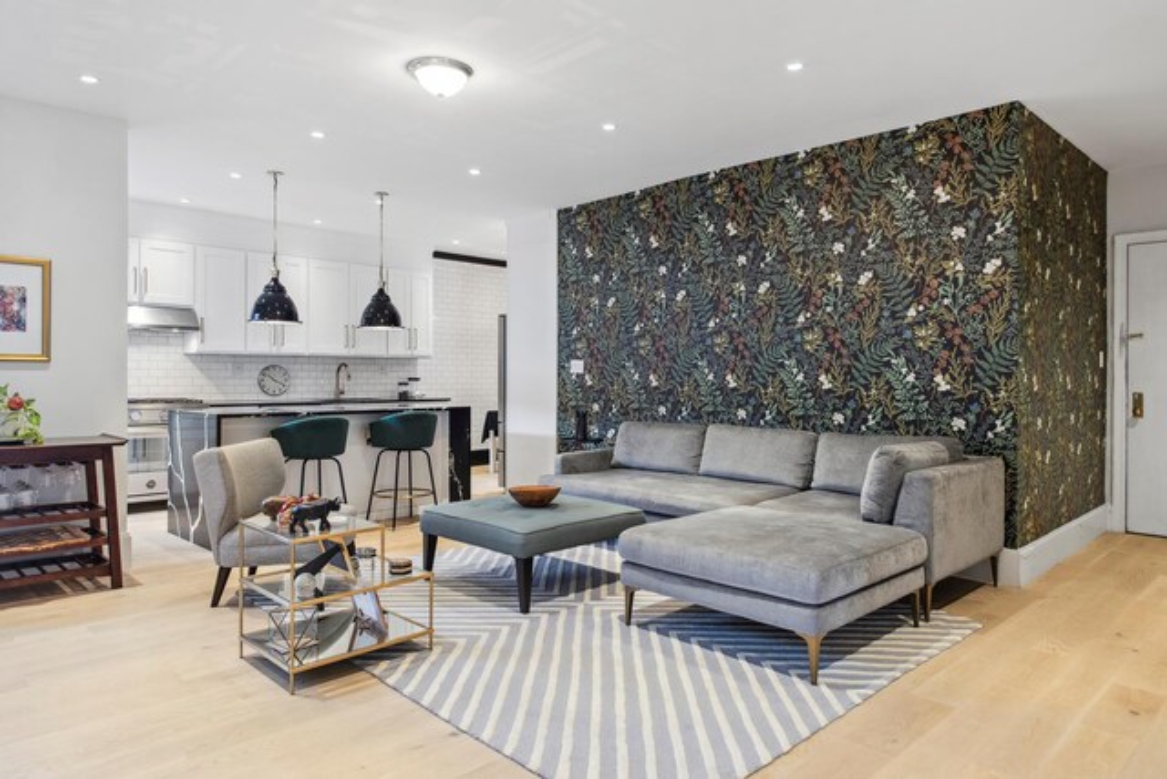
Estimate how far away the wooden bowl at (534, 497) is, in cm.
426.2
